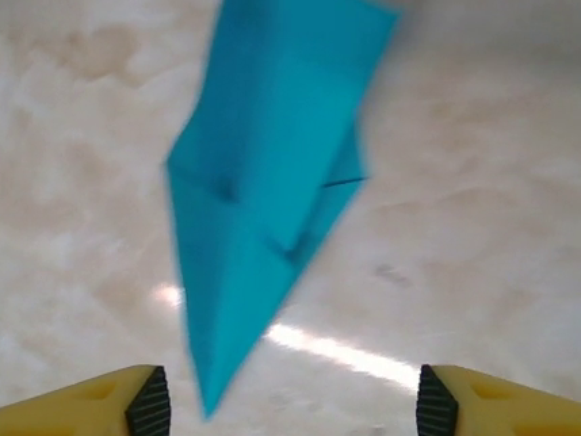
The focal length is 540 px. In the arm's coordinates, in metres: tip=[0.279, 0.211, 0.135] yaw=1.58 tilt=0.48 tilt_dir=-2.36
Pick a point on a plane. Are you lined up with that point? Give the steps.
Plane: pixel (264, 198)
Spot straight below the gripper: (400, 243)
Error right in the picture ≈ -0.056 m
Error up in the picture ≈ 0.017 m
Picture right, in the arm's axes = (cos(yaw), sin(yaw)) = (cos(1.58), sin(1.58)) = (-0.009, 1.000)
Picture up, in the arm's axes = (-sin(yaw), cos(yaw)) = (-1.000, -0.009)
Move = error right × picture right + error up × picture up = -0.056 × (-0.009, 1.000) + 0.017 × (-1.000, -0.009) = (-0.016, -0.056) m
New position = tip + move = (0.279, 0.211) + (-0.016, -0.056) = (0.263, 0.155) m
Length of the move = √((-0.016)² + (-0.056)²) = 0.058 m
Lined up (within 0.02 m)? 0.058 ≥ 0.02, so no
